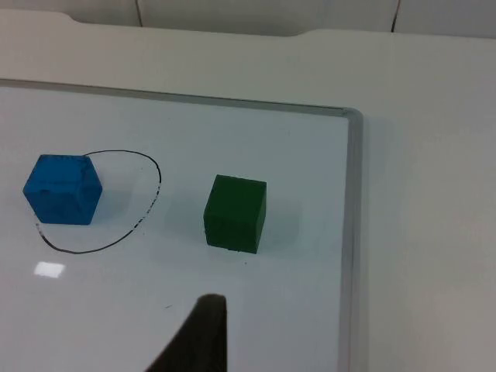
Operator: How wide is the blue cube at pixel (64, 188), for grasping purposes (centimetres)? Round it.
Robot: 8 centimeters
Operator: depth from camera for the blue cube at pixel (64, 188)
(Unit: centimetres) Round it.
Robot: 43 centimeters
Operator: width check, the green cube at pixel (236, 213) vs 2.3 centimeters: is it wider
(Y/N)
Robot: Y
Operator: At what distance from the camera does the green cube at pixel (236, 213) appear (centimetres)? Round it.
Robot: 41 centimeters
